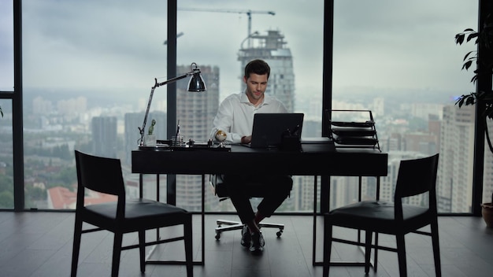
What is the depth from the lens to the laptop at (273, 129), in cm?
356.8
